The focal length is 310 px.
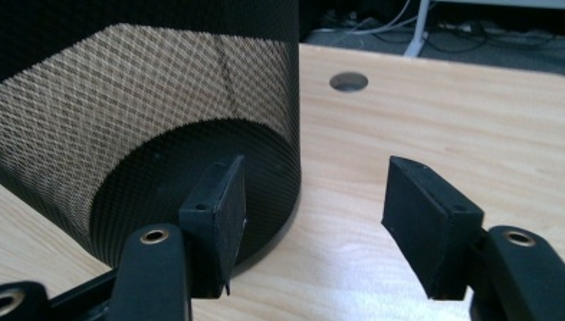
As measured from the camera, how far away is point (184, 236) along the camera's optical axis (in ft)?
0.227

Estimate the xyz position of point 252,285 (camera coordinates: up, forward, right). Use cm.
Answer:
(-9.3, 23.2, -2.2)

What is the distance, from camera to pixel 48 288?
25.0 cm

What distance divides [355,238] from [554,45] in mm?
1918

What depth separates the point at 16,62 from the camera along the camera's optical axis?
11.8cm

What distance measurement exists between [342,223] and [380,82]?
0.713 feet

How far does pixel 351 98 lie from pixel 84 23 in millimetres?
307

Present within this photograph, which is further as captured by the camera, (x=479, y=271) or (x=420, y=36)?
(x=420, y=36)

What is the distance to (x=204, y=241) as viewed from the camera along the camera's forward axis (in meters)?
0.072

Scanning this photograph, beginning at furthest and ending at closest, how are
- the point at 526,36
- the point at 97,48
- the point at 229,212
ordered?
the point at 526,36 > the point at 97,48 > the point at 229,212

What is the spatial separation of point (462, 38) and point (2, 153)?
1998mm

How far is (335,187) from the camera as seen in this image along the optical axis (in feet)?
0.936

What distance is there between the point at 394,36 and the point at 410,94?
1603 millimetres

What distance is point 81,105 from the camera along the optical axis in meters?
0.135

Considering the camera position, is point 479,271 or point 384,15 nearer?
point 479,271

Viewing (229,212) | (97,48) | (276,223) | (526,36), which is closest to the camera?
(229,212)

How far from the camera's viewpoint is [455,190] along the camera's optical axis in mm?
78

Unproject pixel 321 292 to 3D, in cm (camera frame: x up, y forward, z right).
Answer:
(-9.4, 22.2, 2.8)

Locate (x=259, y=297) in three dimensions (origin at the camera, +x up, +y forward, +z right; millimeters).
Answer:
(-98, 225, -16)

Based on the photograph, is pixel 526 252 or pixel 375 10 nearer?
pixel 526 252

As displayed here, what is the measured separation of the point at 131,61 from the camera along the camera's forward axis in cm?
13.2

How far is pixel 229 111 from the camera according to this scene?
0.556ft

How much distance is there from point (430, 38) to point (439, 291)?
1.948 metres
